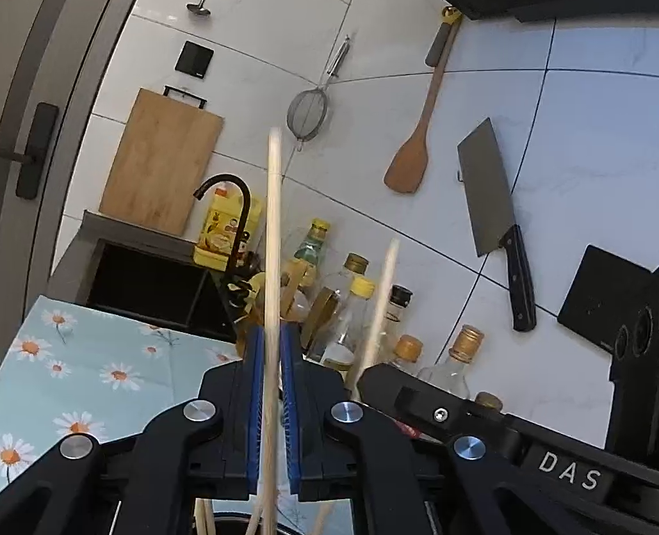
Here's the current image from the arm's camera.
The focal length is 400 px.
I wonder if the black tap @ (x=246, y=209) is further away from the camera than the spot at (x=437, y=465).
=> Yes
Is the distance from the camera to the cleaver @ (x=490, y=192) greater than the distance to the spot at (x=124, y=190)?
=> No
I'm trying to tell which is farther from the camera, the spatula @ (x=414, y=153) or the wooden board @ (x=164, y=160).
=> The wooden board
